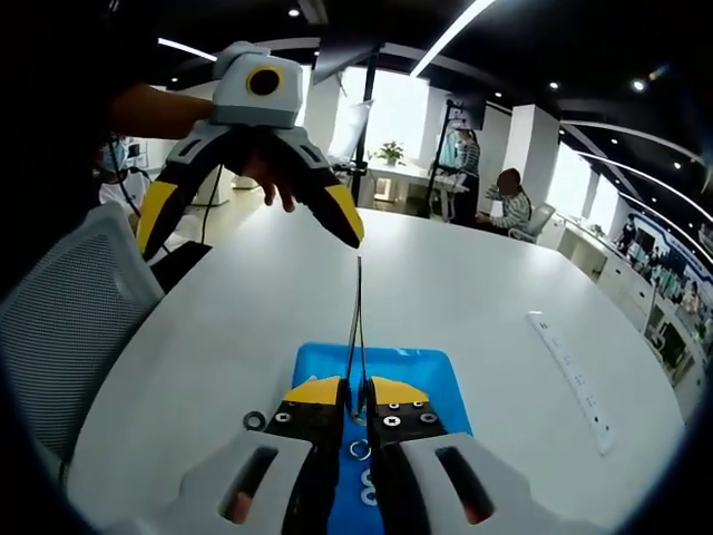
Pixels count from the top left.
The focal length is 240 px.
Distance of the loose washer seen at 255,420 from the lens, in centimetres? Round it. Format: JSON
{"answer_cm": 15}
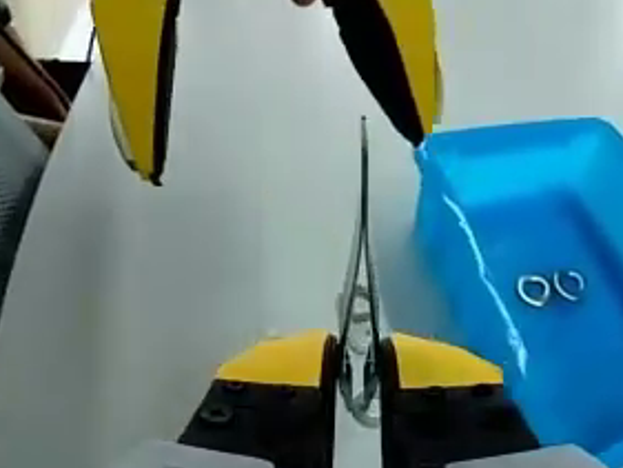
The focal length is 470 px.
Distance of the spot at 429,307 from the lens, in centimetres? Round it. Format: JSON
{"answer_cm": 22}
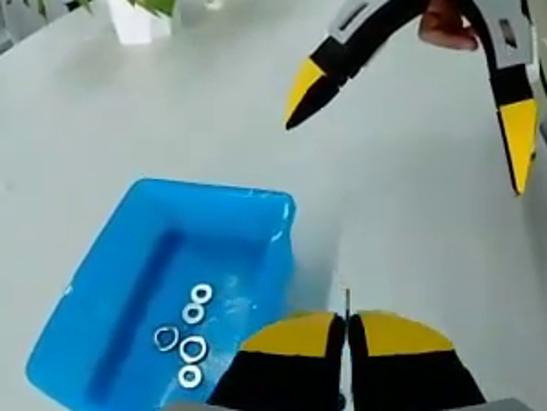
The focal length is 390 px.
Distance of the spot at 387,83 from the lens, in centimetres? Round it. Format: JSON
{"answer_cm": 43}
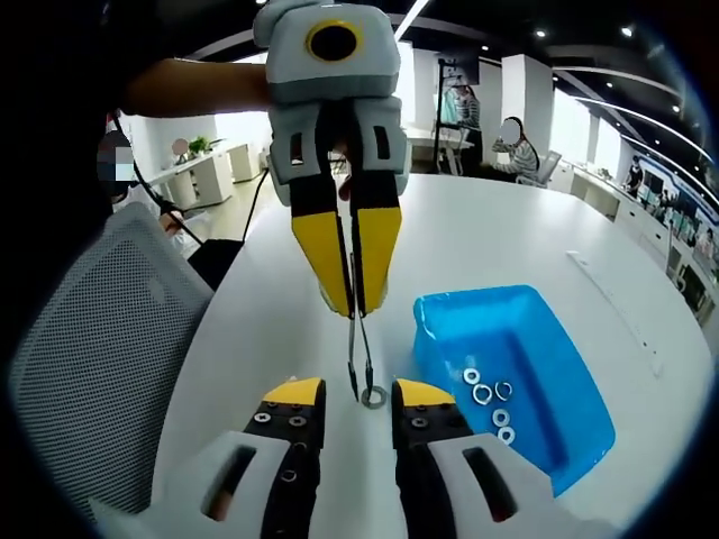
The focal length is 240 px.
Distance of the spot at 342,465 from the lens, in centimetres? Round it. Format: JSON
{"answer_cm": 12}
